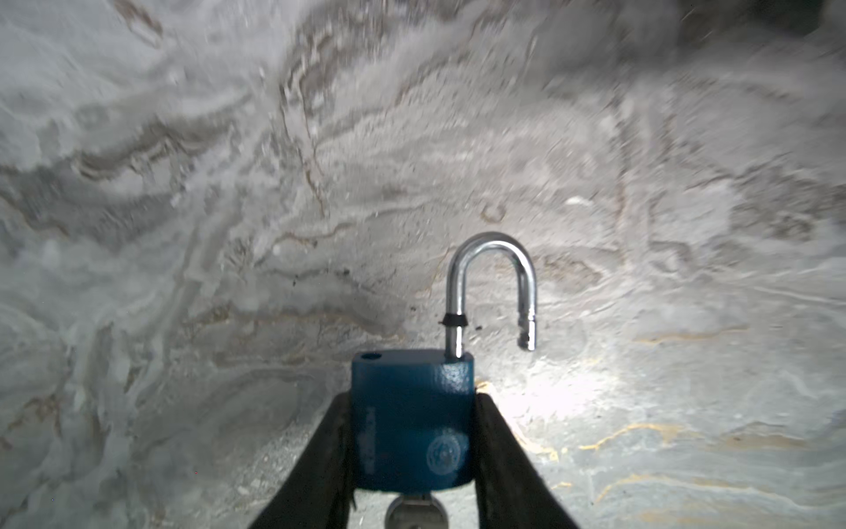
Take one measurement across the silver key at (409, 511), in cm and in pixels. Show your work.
Physical span ~ 1.7 cm
Edges: (387, 511), (445, 511)
Span in the image = 445 - 387 = 58 px
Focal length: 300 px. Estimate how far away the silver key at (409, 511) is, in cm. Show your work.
Distance = focal length * physical span / span in the image = 300 * 1.7 / 58 = 8.8 cm
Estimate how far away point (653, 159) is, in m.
0.18
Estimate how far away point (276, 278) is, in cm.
16.4
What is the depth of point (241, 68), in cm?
17.6
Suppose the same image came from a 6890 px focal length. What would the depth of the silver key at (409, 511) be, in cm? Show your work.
Distance = focal length * physical span / span in the image = 6890 * 1.7 / 58 = 201.9 cm
